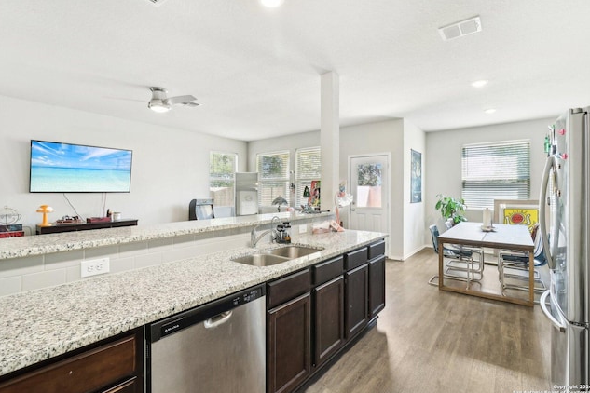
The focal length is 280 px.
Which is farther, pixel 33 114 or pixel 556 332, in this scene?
pixel 33 114

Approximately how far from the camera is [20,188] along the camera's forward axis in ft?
13.9

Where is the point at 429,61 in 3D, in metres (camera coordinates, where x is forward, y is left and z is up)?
(3.04, -1.43, 1.44)

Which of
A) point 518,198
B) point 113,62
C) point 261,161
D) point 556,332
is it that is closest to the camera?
point 556,332

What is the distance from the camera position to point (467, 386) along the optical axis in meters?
1.98

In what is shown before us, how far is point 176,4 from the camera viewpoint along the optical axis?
2.10 m

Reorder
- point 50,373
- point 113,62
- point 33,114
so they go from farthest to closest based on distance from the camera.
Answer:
1. point 33,114
2. point 113,62
3. point 50,373

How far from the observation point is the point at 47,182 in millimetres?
4365

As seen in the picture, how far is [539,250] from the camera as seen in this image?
364 centimetres

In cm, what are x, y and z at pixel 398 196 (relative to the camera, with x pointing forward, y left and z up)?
(546, -199, -1)

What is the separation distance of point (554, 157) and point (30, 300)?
284 cm

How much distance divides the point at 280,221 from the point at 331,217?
3.22 ft

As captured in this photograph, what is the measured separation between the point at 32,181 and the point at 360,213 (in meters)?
5.60

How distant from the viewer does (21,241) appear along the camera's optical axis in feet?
4.81

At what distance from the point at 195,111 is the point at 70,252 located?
3968 mm

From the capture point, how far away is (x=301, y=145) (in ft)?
22.7

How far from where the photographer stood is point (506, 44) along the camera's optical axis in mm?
2656

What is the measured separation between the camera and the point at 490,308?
3.28m

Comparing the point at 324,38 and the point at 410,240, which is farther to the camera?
the point at 410,240

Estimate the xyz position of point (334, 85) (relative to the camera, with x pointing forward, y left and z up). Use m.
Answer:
(3.34, -0.46, 1.31)

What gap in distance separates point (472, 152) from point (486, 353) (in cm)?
483

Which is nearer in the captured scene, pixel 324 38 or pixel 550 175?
pixel 550 175

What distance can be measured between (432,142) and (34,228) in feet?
25.2
